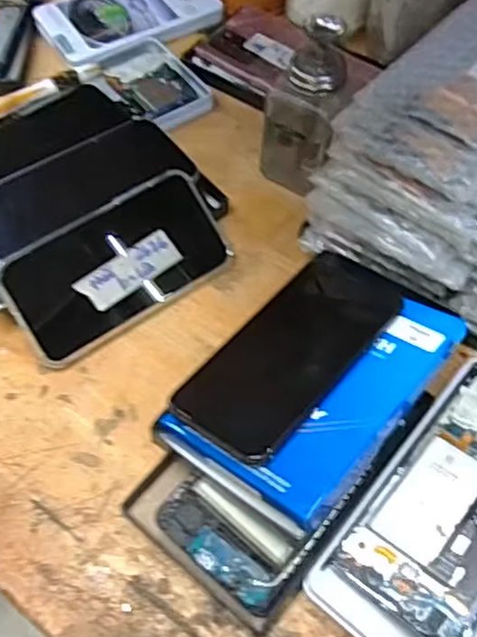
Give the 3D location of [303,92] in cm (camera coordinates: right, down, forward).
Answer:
(4.3, -15.3, 45.9)

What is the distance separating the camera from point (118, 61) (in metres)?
0.57

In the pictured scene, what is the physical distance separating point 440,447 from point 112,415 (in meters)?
0.19

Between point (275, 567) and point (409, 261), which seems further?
point (409, 261)

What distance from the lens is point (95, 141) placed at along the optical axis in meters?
0.49

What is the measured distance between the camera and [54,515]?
37.2 centimetres

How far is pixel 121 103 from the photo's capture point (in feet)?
1.75

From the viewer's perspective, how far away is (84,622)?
0.34 metres

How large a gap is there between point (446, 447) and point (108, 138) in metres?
0.31

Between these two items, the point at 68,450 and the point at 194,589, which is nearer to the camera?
the point at 194,589

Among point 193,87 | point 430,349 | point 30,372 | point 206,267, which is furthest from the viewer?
point 193,87

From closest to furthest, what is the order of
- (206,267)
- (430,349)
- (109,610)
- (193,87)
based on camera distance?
(109,610), (430,349), (206,267), (193,87)

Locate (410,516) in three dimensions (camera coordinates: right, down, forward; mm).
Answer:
(92, 107, 371)

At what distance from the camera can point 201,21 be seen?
0.60 meters

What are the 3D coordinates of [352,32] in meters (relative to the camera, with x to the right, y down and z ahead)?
(0.096, -0.246, 0.587)

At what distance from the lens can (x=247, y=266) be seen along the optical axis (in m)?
0.47

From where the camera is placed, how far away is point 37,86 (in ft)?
1.75

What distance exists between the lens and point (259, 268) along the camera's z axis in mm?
476

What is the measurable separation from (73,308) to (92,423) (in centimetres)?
7.6

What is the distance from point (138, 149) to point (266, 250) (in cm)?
11.8

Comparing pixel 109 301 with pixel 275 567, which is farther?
pixel 109 301

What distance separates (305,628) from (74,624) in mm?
120

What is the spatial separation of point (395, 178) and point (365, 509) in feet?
0.62
